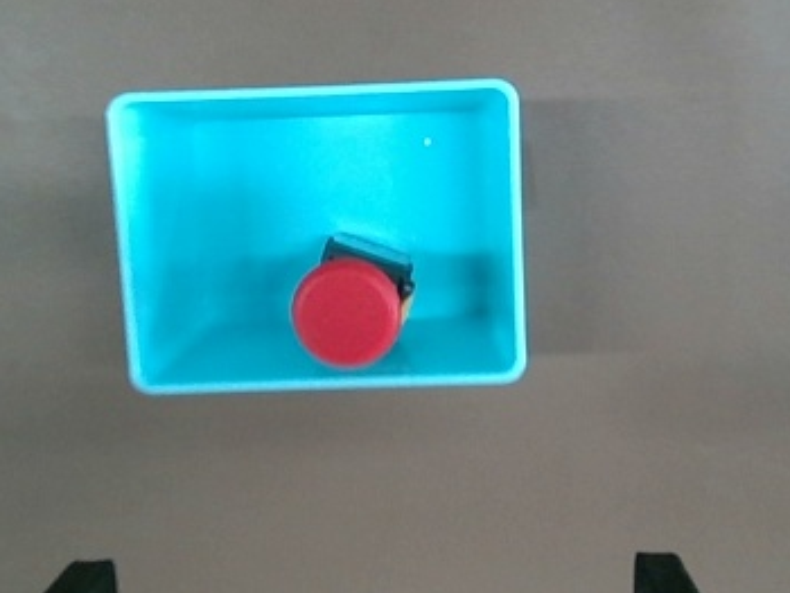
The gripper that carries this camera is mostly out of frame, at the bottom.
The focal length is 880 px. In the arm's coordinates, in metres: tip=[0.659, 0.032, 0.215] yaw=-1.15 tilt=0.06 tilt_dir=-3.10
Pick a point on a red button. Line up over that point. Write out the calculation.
Red button: at (346, 303)
Going straight down, the gripper lands at: (420, 335)
Offset right in the image ≈ -0.023 m
Offset up in the image ≈ 0.024 m
Image right, in the arm's axes = (cos(yaw), sin(yaw)) = (cos(-1.15), sin(-1.15)) = (0.408, -0.913)
Image up, in the arm's axes = (-sin(yaw), cos(yaw)) = (0.913, 0.408)
Move = offset right × image right + offset up × image up = -0.023 × (0.408, -0.913) + 0.024 × (0.913, 0.408) = (0.013, 0.031) m
New position = tip + move = (0.659, 0.032) + (0.013, 0.031) = (0.672, 0.063) m
Length of the move = √(0.013² + 0.031²) = 0.034 m
Lined up before moving (within 0.02 m)? 0.034 ≥ 0.02, so no
